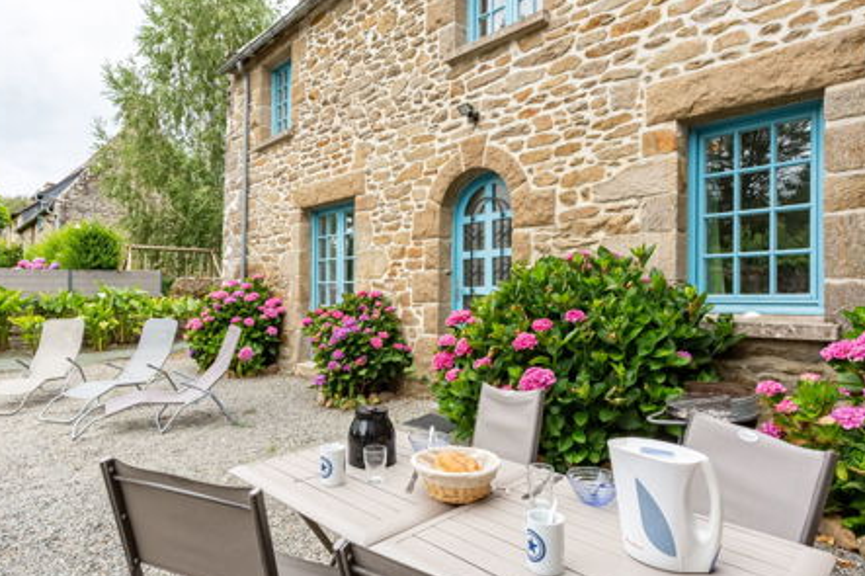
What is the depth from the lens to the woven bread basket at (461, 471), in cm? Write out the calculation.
Edges: (410, 462), (502, 462)
Physical size across the view ≈ 25.9 cm
Size in the image = 502 - 410 = 92 px
Focal length ≈ 520 px
Depth = focal length · physical size / size in the image = 520 · 25.9 / 92 = 146.4 cm
